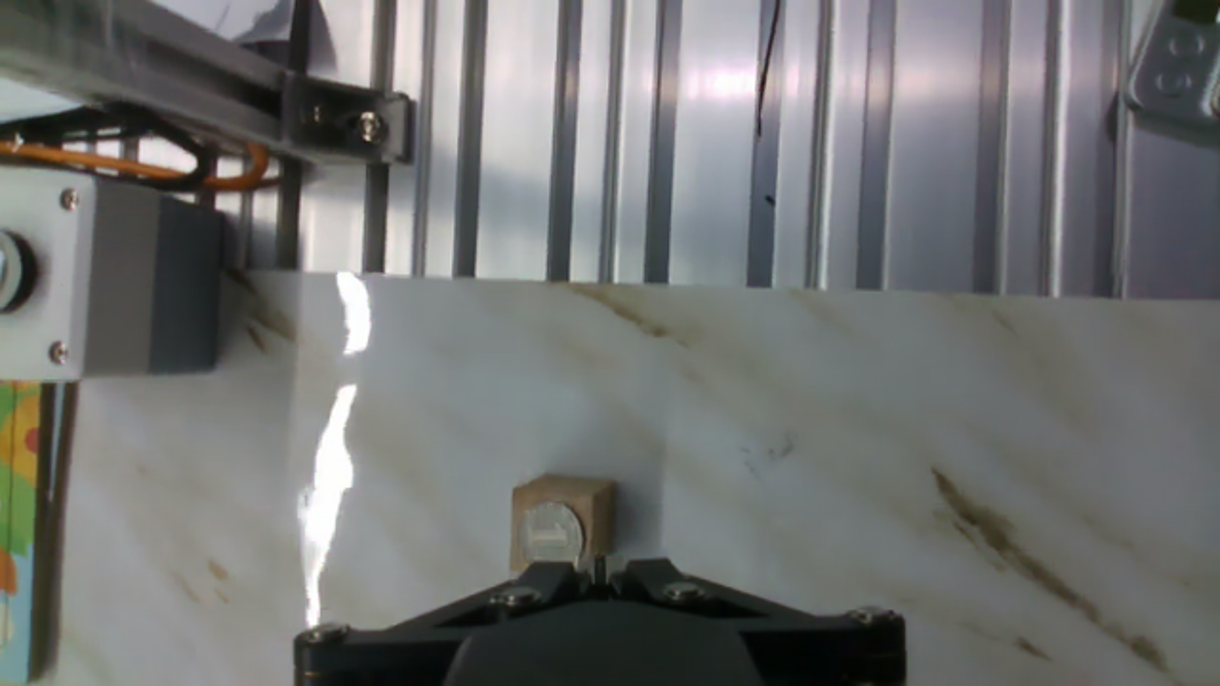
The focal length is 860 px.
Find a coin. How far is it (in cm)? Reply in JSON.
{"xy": [553, 532], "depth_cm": 30.9}
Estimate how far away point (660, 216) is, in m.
0.340
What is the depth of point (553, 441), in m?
0.342
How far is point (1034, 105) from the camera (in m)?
0.312
